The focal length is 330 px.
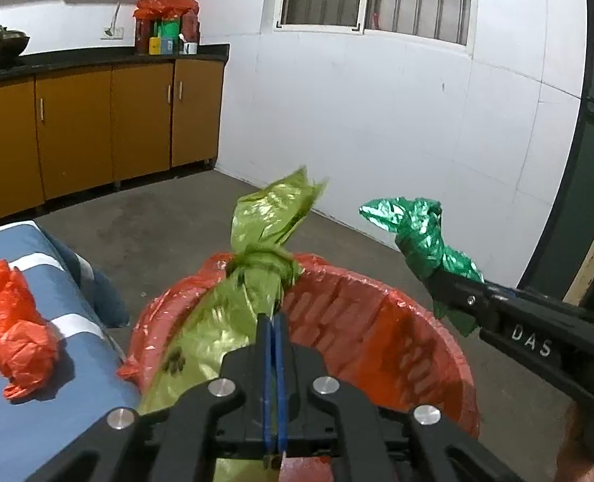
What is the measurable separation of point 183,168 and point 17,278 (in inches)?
81.27

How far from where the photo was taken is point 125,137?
1525 mm

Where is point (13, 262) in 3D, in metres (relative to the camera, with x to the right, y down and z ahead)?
(-0.330, 0.025, 0.272)

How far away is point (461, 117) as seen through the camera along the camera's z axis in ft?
3.754

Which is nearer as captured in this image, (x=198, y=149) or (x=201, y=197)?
(x=201, y=197)

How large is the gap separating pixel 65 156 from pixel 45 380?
1.574 metres

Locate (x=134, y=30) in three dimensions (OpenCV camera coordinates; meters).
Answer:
(-1.084, -1.463, 1.680)

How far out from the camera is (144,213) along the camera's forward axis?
148.3 centimetres

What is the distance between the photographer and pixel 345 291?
1.212ft

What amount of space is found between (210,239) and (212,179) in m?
0.751

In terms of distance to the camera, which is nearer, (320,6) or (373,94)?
(373,94)

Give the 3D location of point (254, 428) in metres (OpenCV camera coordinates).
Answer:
(-0.009, 0.044, 0.067)

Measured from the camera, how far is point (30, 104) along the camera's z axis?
1.019 meters

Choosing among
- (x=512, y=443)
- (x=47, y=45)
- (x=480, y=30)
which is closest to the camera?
(x=512, y=443)

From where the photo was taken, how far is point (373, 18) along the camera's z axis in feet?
4.454

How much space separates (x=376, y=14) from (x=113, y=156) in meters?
1.601

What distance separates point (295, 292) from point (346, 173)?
129.1 centimetres

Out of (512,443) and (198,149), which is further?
(198,149)

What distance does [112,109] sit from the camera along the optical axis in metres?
1.389

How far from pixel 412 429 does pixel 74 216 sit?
1713mm

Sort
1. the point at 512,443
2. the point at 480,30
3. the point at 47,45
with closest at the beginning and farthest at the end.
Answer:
the point at 512,443 < the point at 480,30 < the point at 47,45

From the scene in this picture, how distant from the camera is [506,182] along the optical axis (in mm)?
1104

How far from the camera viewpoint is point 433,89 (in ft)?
3.863
